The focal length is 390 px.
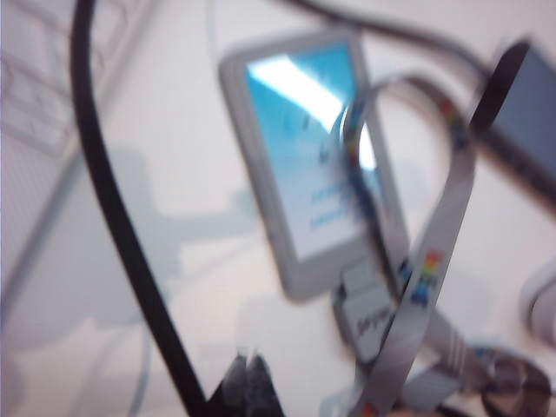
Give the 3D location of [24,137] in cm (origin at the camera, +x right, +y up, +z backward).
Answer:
(-8.9, 2.4, -13.7)

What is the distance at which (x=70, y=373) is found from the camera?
155 mm

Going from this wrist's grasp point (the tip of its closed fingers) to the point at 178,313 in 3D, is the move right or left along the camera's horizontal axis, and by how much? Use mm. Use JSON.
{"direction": "left", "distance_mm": 35}

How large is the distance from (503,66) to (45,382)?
0.256 metres

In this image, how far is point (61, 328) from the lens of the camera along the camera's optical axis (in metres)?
0.153

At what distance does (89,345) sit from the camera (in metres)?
0.156

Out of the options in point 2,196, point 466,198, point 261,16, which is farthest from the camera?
point 466,198

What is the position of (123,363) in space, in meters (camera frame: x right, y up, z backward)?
(-0.065, -0.064, -0.161)

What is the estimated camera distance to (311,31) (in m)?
0.174

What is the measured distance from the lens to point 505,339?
0.744 feet

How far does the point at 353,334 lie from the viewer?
0.186 m

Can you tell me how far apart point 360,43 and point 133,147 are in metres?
0.110

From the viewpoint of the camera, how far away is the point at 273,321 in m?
0.182

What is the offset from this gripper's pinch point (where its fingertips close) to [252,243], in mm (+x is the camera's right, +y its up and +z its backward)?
(-5, 21, -80)

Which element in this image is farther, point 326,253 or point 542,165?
point 542,165

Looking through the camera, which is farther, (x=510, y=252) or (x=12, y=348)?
(x=510, y=252)

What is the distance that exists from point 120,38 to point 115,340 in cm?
11.6

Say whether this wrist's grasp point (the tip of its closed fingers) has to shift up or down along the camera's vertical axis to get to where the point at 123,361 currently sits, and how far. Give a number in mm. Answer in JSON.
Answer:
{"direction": "down", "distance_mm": 26}

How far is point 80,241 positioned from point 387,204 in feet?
0.436

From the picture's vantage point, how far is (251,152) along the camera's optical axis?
169 mm

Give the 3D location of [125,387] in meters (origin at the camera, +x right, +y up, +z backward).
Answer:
(-0.064, -0.074, -0.162)

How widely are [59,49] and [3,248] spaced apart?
0.072 m

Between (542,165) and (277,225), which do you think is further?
(542,165)

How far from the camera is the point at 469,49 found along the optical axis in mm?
205

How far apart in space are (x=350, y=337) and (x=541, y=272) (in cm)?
13.1

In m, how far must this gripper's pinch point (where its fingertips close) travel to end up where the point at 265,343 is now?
0.089

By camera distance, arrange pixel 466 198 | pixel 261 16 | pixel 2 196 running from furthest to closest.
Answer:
pixel 466 198
pixel 261 16
pixel 2 196
